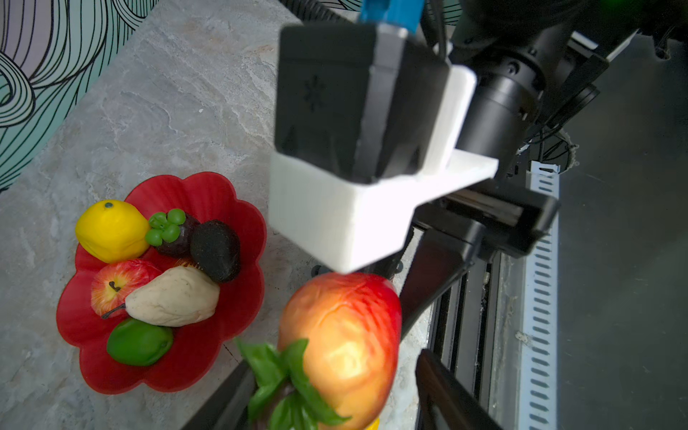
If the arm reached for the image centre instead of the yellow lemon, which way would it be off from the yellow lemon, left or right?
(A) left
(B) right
(B) right
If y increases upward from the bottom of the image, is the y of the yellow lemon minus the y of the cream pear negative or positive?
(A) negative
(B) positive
(B) positive
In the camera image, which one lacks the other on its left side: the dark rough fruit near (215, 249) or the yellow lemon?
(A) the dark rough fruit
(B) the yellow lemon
(B) the yellow lemon
